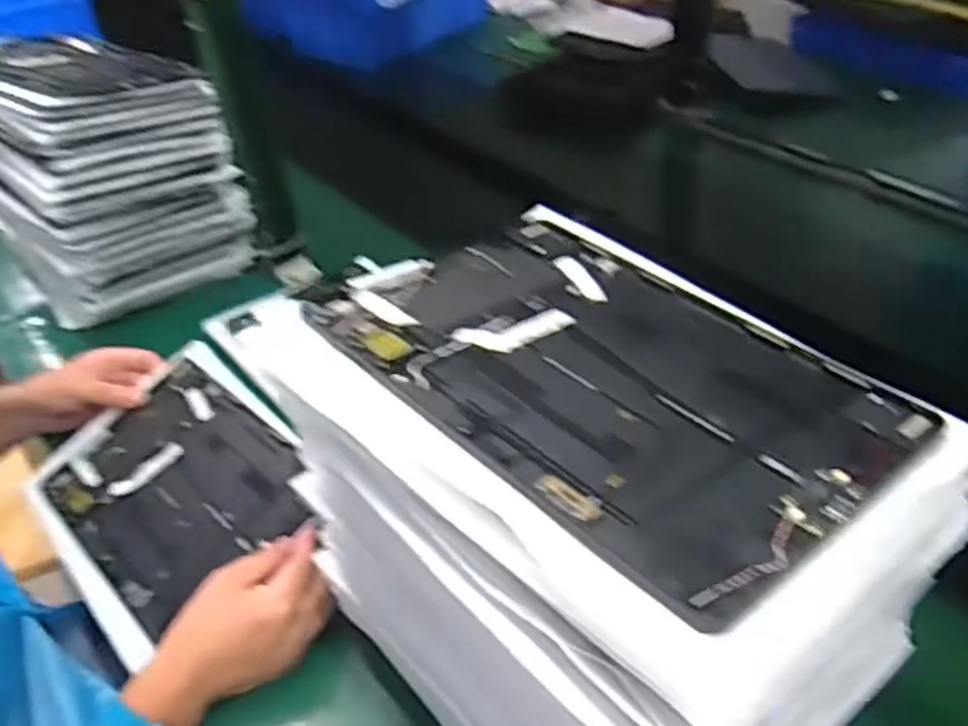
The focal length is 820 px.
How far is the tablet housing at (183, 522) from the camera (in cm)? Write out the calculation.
Edges: (69, 582), (271, 410)
Actual size ≈ 21.8 cm
Size in pixels = sqrt((271 - 69)^2 + (582 - 410)^2) = 265 px
Depth = focal length * actual size / size in pixels = 820 * 21.8 / 265 = 67.5 cm
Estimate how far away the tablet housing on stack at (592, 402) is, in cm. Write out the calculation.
Edges: (317, 314), (939, 426)
Actual size ≈ 29.2 cm
Size in pixels = sqrt((939 - 317)^2 + (426 - 314)^2) = 632 px
Depth = focal length * actual size / size in pixels = 820 * 29.2 / 632 = 37.9 cm
